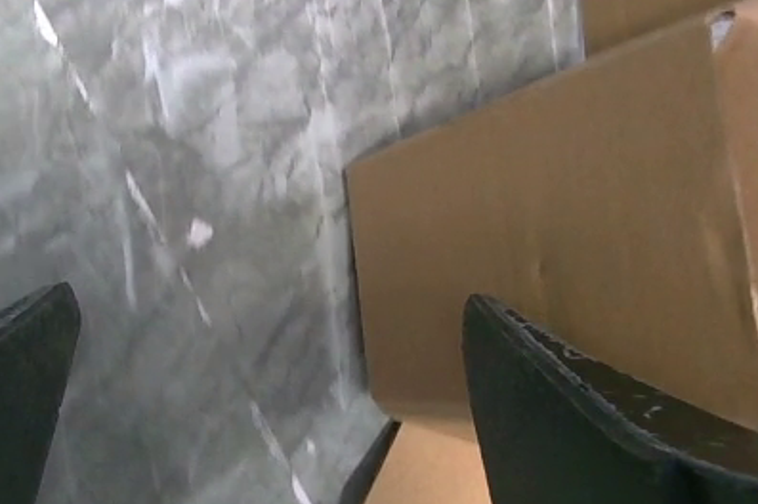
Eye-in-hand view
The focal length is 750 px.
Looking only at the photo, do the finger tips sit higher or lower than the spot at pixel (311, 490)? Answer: higher
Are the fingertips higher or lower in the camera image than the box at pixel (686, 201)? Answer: lower
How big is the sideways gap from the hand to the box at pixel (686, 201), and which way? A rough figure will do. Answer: 66 mm to the right
